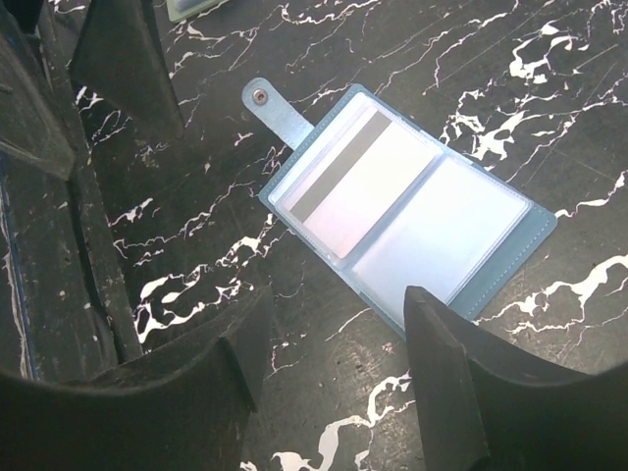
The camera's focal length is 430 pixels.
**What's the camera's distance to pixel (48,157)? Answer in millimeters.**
That's 174 mm.

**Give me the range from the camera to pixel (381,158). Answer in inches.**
It's about 10.3 in away.

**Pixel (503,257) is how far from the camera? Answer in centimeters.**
21.8 cm.

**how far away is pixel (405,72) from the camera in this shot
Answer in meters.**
I'd say 0.284 m.

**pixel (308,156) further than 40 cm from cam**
No.

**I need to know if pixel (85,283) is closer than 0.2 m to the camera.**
No.

